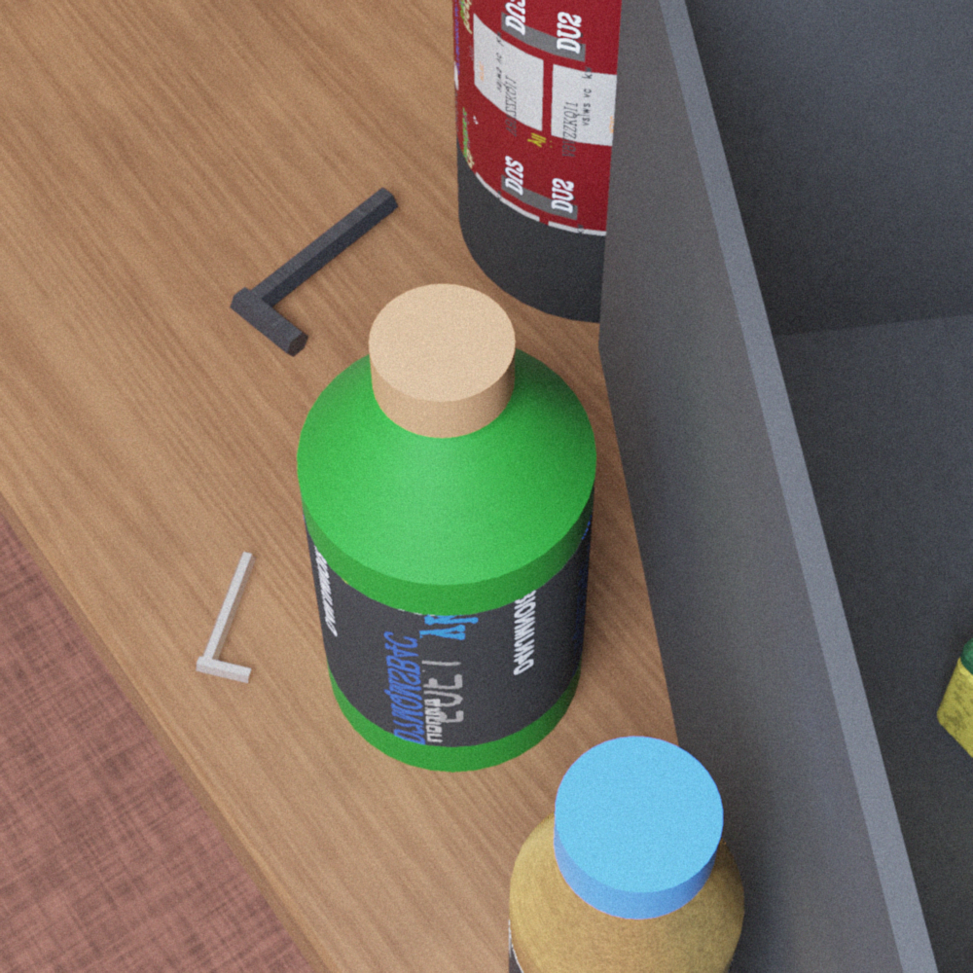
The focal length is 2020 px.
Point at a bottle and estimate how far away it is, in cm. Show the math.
Position in the image: (450, 534)
Edge pixels: (303, 519), (591, 536)
Apparent size = sqrt((591 - 303)^2 + (536 - 519)^2) = 289 px
True size ≈ 6.5 cm
Distance = focal length * true size / apparent size = 2020 * 6.5 / 289 = 45.4 cm
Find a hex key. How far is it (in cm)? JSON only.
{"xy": [304, 269], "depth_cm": 59.1}
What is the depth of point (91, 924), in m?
1.184
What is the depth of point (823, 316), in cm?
57.7
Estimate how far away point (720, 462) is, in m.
0.412
